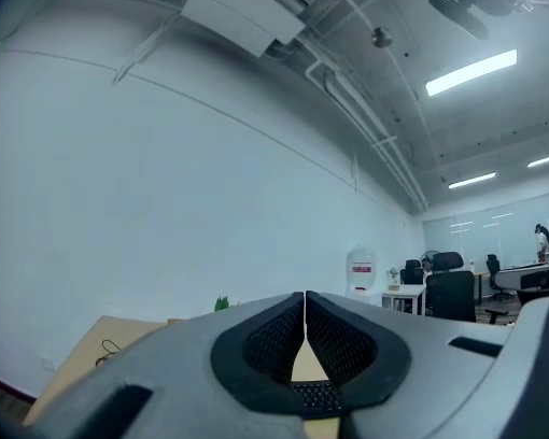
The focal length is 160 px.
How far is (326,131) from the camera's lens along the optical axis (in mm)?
1836

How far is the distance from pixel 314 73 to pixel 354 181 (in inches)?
55.35

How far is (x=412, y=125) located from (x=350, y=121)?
1402 mm

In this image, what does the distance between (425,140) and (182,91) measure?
13.818 feet

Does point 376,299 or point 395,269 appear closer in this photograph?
point 376,299

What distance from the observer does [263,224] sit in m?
1.145

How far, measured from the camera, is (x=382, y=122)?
161.8 cm

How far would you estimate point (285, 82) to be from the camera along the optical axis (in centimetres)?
156.5

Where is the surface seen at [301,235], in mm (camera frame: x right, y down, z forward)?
(225, 131, 1328)

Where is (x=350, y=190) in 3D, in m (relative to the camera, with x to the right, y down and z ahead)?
(0.956, -0.362, 1.903)

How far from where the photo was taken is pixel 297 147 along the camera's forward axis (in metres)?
1.474

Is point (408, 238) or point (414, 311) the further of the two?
point (408, 238)

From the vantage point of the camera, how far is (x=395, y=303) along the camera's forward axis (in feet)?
7.267

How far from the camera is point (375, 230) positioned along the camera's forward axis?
7.024ft

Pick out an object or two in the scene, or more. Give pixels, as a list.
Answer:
- keyboard [319,398]

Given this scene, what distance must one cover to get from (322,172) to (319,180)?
123 millimetres

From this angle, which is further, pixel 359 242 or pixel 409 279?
pixel 409 279

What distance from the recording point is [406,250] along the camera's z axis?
3.000 metres
